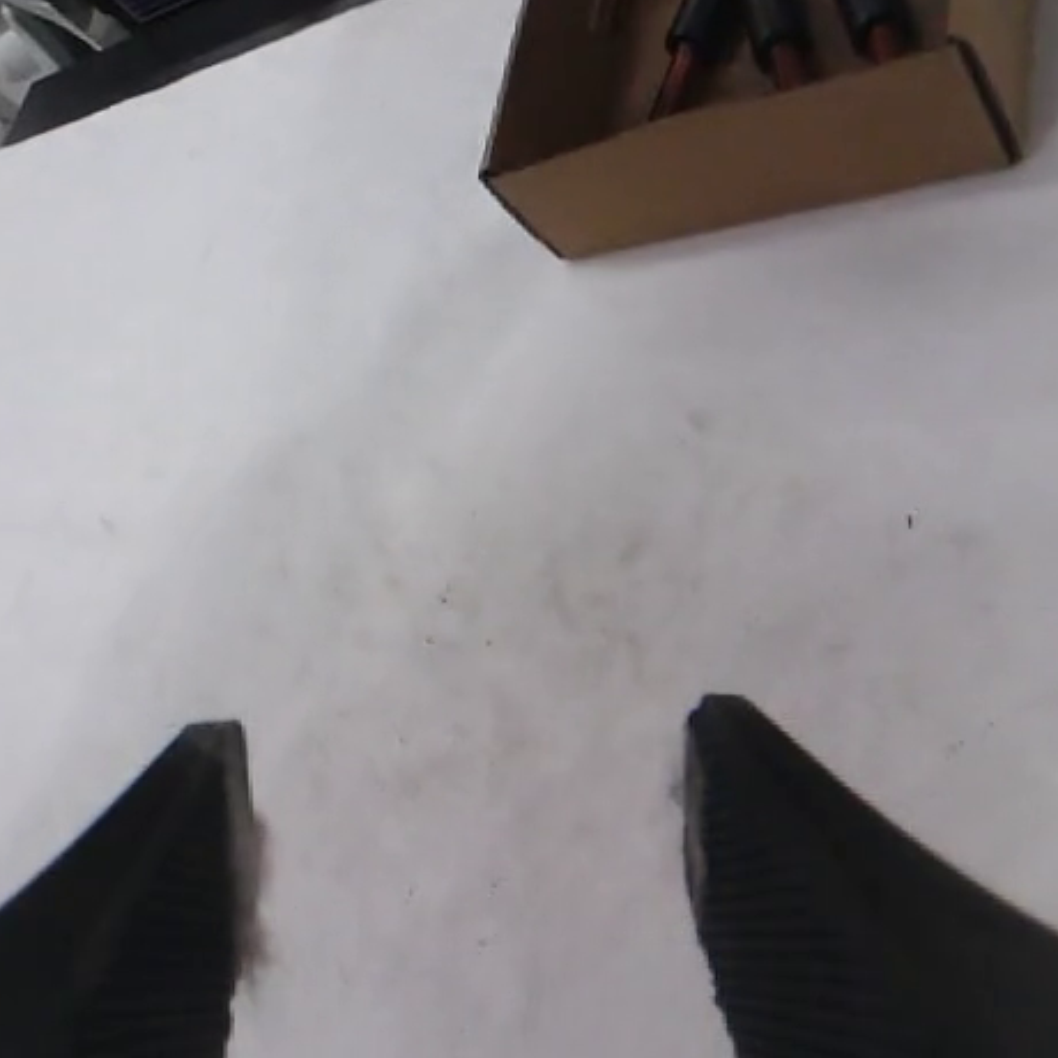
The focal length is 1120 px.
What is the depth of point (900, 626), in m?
0.258
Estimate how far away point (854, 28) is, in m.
0.331
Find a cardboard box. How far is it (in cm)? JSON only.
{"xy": [596, 178], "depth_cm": 33.4}
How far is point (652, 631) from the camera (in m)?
0.298
